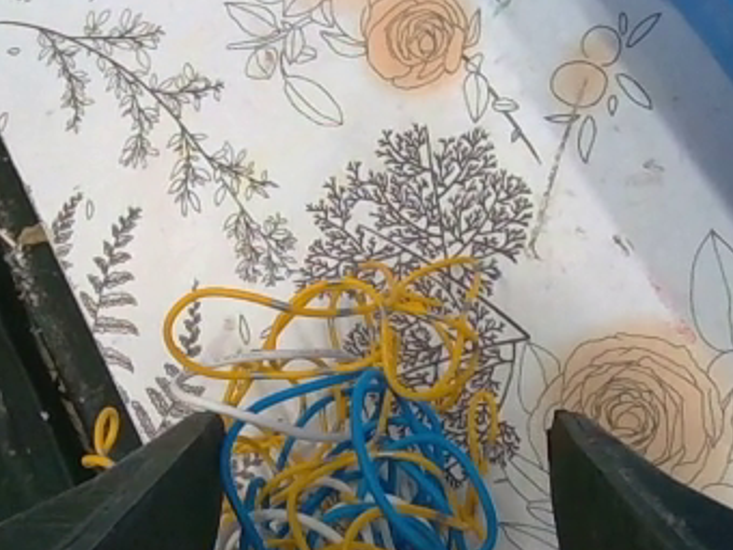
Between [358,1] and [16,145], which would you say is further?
[16,145]

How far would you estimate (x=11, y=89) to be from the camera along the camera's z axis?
253mm

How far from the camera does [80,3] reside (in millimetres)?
250

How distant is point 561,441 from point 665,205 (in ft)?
0.23

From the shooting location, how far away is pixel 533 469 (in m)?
0.18

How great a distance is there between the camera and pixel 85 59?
0.806 ft

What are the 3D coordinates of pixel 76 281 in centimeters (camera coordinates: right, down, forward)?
(-7.9, 0.2, 23.4)

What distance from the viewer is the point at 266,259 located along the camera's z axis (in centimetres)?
21.6

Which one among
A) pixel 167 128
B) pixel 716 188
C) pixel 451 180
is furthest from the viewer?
pixel 167 128

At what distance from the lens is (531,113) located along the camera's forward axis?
0.20 metres

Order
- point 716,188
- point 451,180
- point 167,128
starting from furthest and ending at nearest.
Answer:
point 167,128, point 451,180, point 716,188

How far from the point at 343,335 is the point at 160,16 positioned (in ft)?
0.35

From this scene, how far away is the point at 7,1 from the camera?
25.9 cm

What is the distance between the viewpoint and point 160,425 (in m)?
0.22

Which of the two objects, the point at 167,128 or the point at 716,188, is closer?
the point at 716,188

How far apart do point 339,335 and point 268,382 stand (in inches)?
0.84

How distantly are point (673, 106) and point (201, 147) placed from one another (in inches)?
4.67

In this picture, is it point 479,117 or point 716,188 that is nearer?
point 716,188

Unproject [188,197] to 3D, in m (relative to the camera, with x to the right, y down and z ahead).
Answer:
(-0.047, -0.020, 0.227)

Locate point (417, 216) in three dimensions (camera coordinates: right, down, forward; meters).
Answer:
(0.012, -0.014, 0.204)

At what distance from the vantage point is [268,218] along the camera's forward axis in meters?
0.22

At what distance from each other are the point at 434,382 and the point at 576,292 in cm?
3.8

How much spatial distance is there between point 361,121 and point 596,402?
8.9 centimetres
